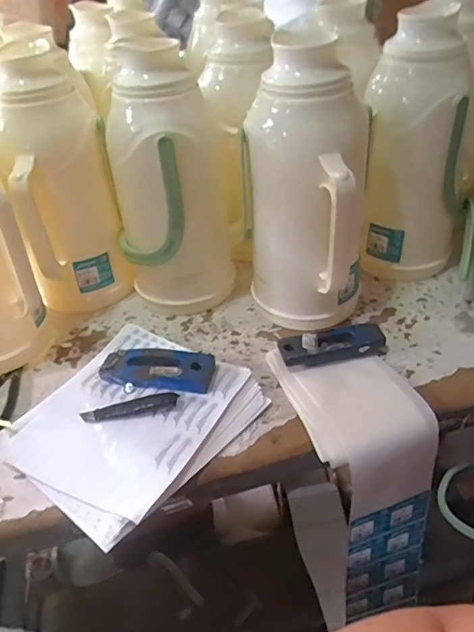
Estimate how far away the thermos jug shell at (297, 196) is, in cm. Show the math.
Endpoints: (304, 27), (304, 330)
Physical size ≈ 37.8 cm
Size in the image = 330 - 27 = 303 px
Focal length ≈ 500 px
Distance = focal length × physical size / size in the image = 500 × 37.8 / 303 = 62.4 cm
